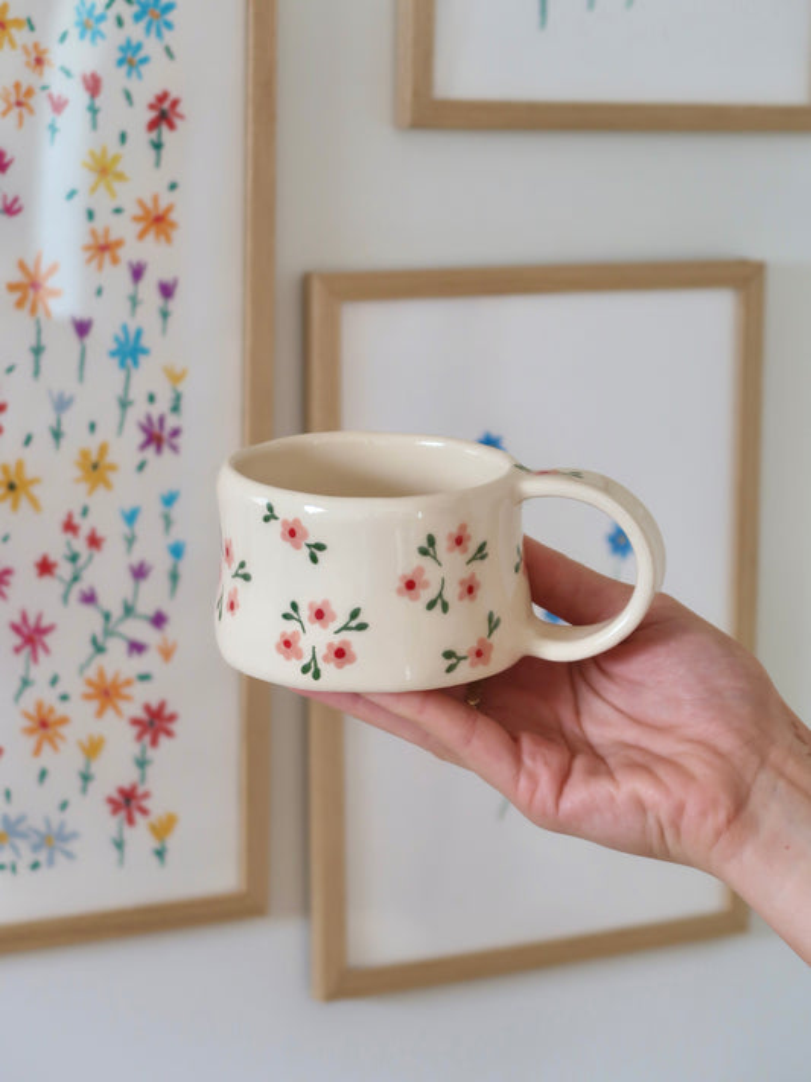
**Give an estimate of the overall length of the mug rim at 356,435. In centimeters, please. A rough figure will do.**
9

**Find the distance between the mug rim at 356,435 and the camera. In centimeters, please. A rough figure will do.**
67

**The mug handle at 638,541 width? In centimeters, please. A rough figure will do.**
5

